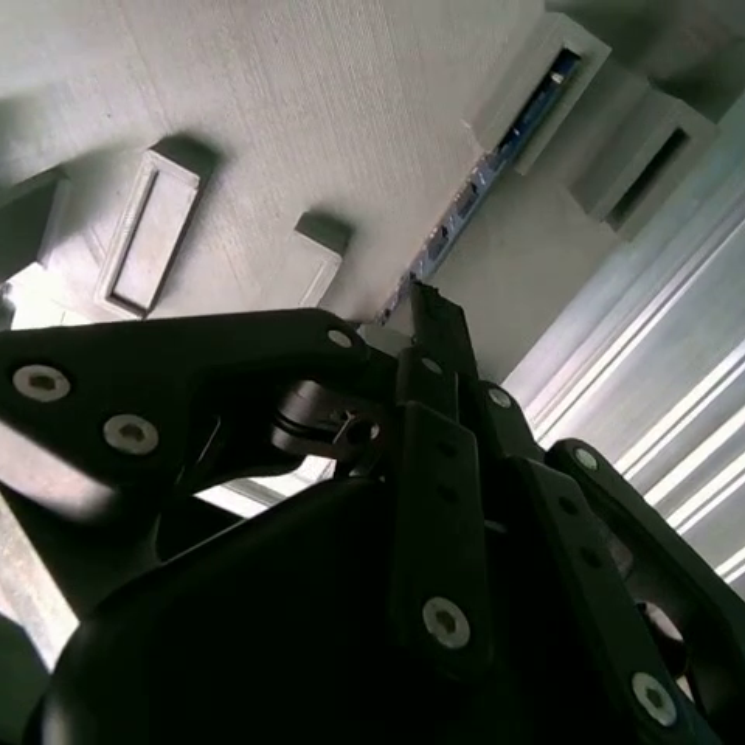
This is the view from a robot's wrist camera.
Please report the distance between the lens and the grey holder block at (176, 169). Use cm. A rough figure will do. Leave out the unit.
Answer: 18
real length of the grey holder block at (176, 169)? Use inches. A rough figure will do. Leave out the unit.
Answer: 2
